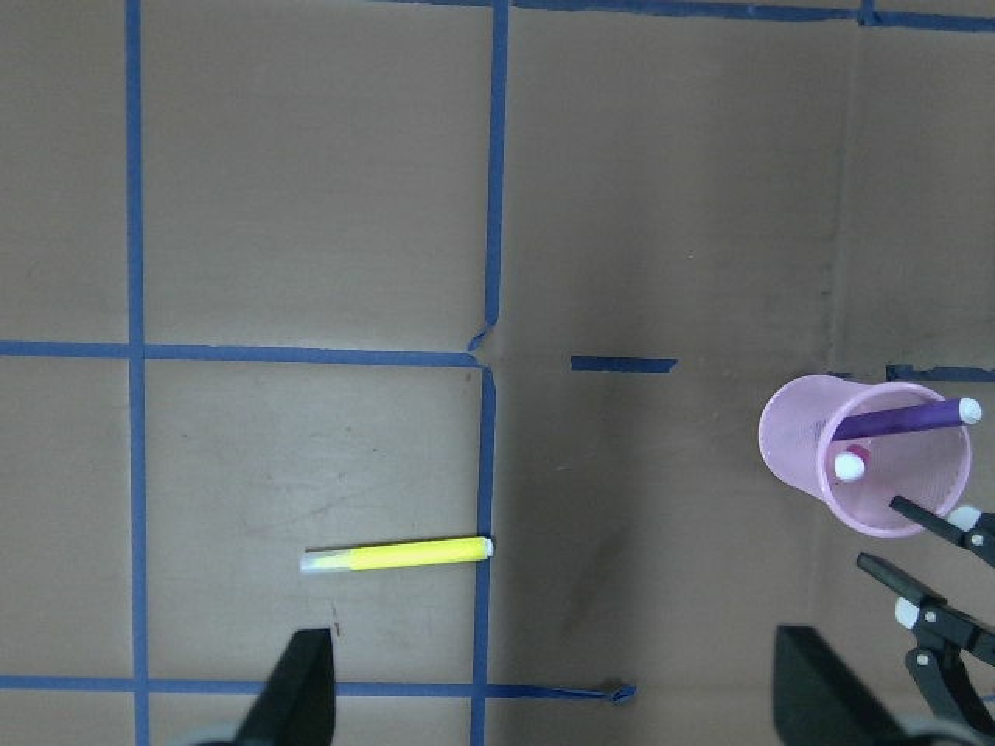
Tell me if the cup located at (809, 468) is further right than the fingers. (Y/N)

Y

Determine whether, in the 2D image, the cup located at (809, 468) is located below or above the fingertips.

above

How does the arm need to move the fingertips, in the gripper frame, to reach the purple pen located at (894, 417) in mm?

right 215 mm, up 7 mm and forward 256 mm

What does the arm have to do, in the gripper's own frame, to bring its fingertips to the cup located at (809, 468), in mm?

right 167 mm, down 24 mm and forward 257 mm

